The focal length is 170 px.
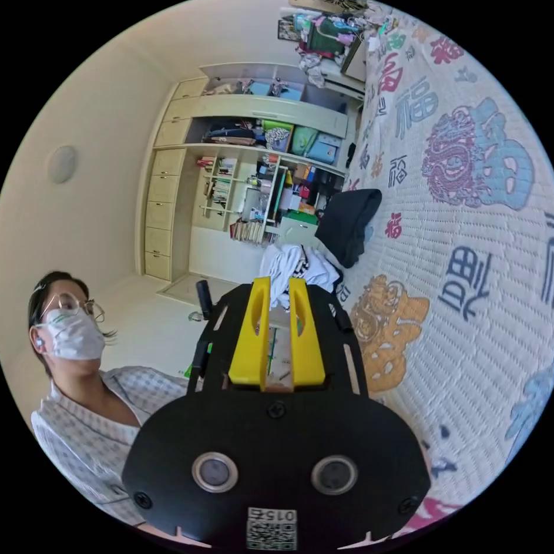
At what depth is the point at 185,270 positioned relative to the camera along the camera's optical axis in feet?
8.789

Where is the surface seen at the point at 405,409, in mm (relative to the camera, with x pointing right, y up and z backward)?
(111, -113, -87)

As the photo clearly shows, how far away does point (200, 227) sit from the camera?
2.459 meters

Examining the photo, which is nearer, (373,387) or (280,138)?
(373,387)

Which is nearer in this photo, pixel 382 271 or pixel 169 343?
pixel 382 271

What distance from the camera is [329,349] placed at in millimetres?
67

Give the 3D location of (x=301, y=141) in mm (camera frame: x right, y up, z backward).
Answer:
(276, 1563, -1537)

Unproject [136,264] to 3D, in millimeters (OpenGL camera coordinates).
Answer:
(-2262, 229, -2101)

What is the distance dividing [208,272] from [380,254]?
288.3 centimetres

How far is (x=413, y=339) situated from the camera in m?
0.114

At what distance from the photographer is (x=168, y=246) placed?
211.3 centimetres

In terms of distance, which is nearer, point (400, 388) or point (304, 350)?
point (304, 350)

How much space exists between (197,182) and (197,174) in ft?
0.412

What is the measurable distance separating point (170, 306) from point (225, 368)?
2100 millimetres

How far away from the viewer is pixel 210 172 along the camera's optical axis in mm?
2094

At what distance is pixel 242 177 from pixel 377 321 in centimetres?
250.7

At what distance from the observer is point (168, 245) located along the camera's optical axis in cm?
210.7

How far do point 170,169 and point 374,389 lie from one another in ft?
8.844

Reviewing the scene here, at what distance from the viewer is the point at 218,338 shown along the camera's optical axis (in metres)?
0.073

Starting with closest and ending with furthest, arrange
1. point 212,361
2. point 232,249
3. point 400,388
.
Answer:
point 212,361 < point 400,388 < point 232,249

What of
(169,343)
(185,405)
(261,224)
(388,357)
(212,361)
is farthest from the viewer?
(261,224)

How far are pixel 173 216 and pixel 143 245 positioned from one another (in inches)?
29.65

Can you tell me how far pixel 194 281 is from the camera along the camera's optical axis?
99.29 inches
